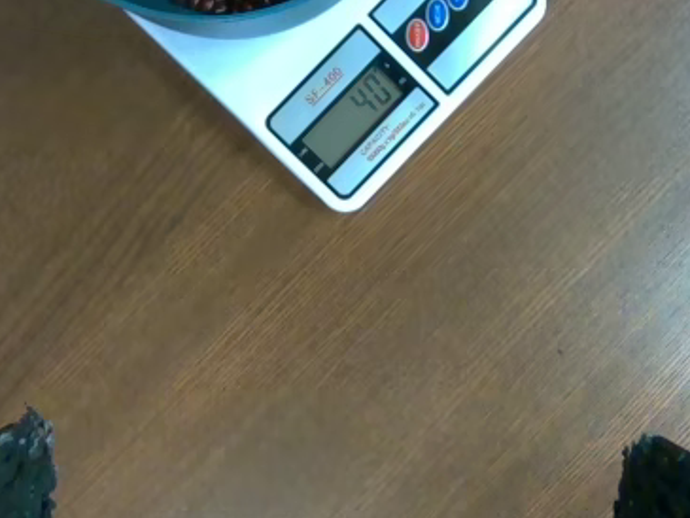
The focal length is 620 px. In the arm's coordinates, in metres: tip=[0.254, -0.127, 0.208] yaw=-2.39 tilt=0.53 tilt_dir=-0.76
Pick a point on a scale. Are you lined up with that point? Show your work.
Scale: pixel (348, 86)
Going straight down, the gripper lands at: (358, 346)
Gap right in the image ≈ -0.006 m
Gap up in the image ≈ 0.127 m
Image right, in the arm's axes = (cos(yaw), sin(yaw)) = (cos(-2.39), sin(-2.39)) = (-0.731, -0.683)
Image up, in the arm's axes = (-sin(yaw), cos(yaw)) = (0.683, -0.731)
Move = gap right × image right + gap up × image up = -0.006 × (-0.731, -0.683) + 0.127 × (0.683, -0.731) = (0.091, -0.089) m
Target = tip + move = (0.254, -0.127) + (0.091, -0.089) = (0.345, -0.216) m
Distance to move = √(0.091² + (-0.089)²) = 0.127 m
Lined up (within 0.02 m)? 0.127 ≥ 0.02, so no
